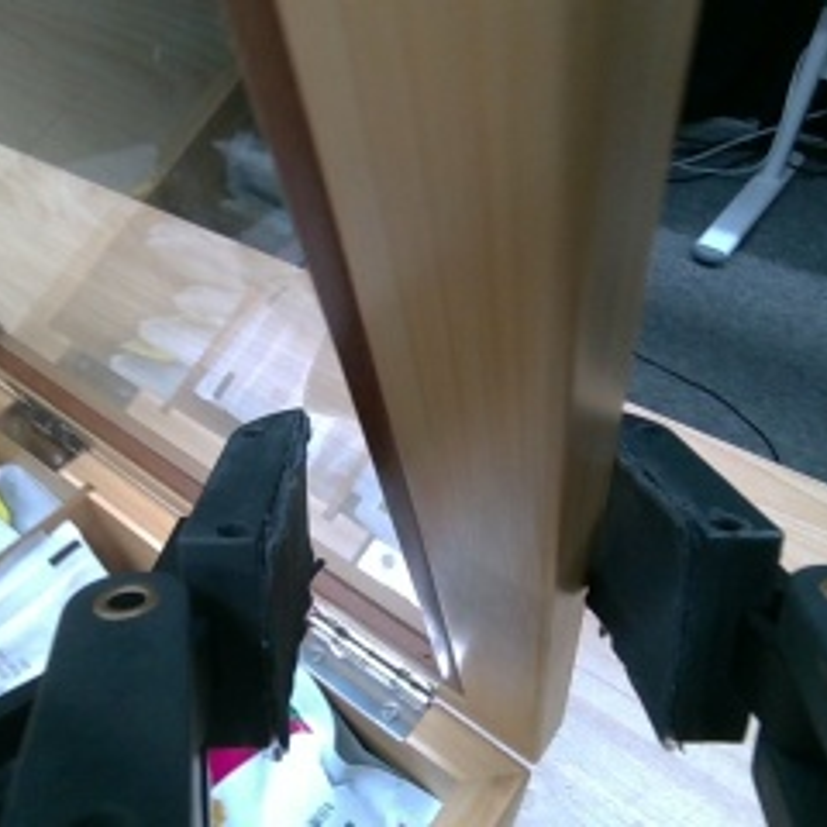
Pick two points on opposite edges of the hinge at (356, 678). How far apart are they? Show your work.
Real size ~ 1.4 cm
Endpoints: (344, 697), (378, 649)
Size in the image = sqrt((378 - 344)**2 + (697 - 649)**2) = 59 px
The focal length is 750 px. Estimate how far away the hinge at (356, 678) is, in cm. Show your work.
Distance = focal length * real size / size in the image = 750 * 1.4 / 59 = 17.8 cm
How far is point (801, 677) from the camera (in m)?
0.06
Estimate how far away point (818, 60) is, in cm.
148.0
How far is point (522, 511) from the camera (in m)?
0.07
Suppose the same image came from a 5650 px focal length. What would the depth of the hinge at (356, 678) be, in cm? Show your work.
Distance = focal length * real size / size in the image = 5650 * 1.4 / 59 = 134.1 cm
